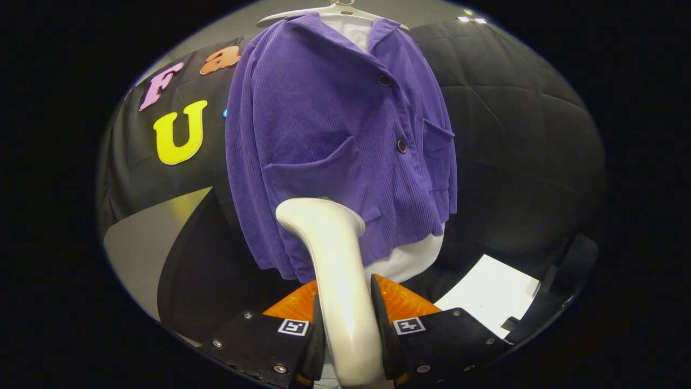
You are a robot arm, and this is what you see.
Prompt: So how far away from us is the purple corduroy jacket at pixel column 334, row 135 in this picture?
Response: around 204 mm

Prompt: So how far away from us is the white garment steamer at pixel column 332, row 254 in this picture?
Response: around 121 mm

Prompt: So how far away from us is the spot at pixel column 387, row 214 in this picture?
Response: around 241 mm

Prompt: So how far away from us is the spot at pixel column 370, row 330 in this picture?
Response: around 76 mm

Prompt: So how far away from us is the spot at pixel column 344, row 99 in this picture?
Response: around 196 mm

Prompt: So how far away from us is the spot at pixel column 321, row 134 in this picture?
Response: around 199 mm

